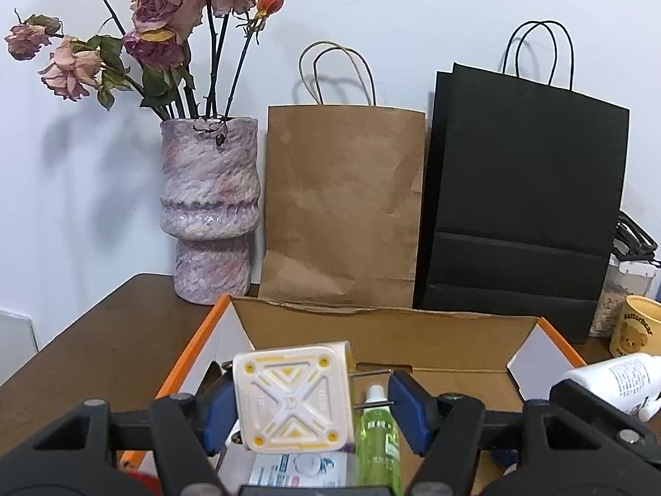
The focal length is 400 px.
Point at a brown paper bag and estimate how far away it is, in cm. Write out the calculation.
Pixel: (343, 168)
Endpoints: (266, 169), (422, 179)
Span in pixels = √((422 − 266)² + (179 − 169)²) = 156 px
Physical span ≈ 20.3 cm
Depth = focal length × physical span / span in pixels = 400 × 20.3 / 156 = 52.1 cm
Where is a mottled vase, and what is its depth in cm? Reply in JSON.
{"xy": [210, 189], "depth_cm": 43.9}
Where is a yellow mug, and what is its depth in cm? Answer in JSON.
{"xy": [649, 328], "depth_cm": 36.8}
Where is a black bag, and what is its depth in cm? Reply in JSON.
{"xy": [525, 161], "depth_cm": 40.0}
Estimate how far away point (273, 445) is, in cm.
12.7
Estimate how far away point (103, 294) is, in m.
0.659
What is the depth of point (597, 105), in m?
0.357
